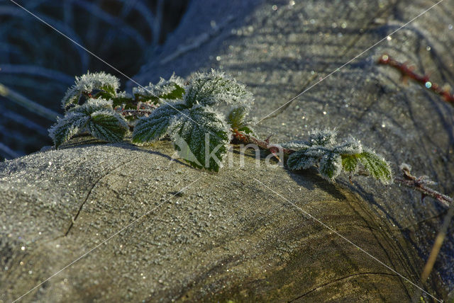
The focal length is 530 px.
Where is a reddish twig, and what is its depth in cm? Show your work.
Pixel: (417, 78)
Endpoints: (380, 56), (453, 99)
Apparent size = √((453 - 380)² + (99 - 56)²) = 85 px
Actual size ≈ 6.9 cm
Depth = focal length × actual size / apparent size = 530 × 6.9 / 85 = 43.0 cm
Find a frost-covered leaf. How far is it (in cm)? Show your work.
Pixel: (216, 90)
Endpoints: (186, 88), (252, 94)
Apparent size = √((252 - 186)² + (94 - 88)²) = 66 px
Actual size ≈ 4.1 cm
Depth = focal length × actual size / apparent size = 530 × 4.1 / 66 = 32.9 cm
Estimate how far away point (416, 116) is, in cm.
40.7
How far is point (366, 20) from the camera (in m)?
0.489
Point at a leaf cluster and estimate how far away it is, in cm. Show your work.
Pixel: (199, 119)
Endpoints: (134, 142), (249, 93)
Apparent size = √((249 - 134)² + (142 - 93)²) = 125 px
Actual size ≈ 7.6 cm
Depth = focal length × actual size / apparent size = 530 × 7.6 / 125 = 32.2 cm
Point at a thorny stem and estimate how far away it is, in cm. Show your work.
Pixel: (397, 180)
Endpoints: (233, 135), (452, 201)
Apparent size = √((452 - 233)² + (201 - 135)²) = 229 px
Actual size ≈ 14.7 cm
Depth = focal length × actual size / apparent size = 530 × 14.7 / 229 = 34.0 cm
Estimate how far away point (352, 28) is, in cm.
48.2
